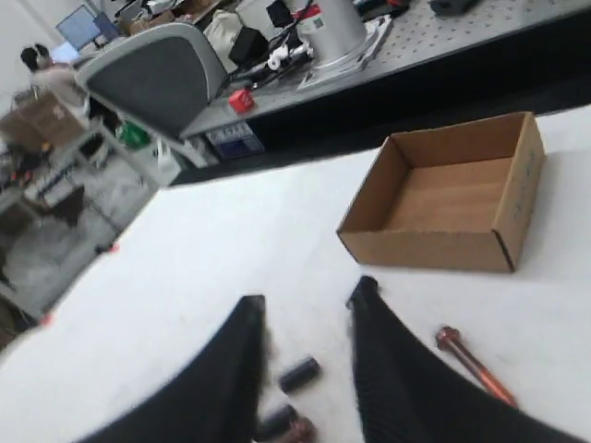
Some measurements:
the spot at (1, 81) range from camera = 3.101m.
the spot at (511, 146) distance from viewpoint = 0.383m.
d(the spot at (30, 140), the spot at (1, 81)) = 1.262m.
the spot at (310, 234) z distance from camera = 0.432m.
